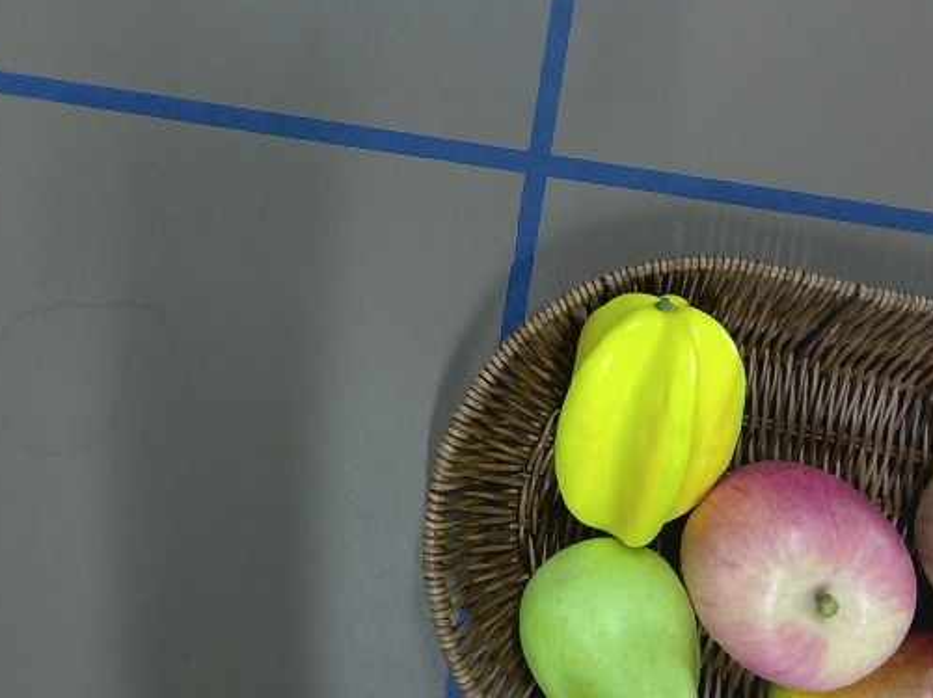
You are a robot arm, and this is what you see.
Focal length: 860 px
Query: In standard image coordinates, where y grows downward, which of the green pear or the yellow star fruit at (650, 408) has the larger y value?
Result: the green pear
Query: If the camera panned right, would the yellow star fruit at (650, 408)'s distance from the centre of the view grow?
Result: no
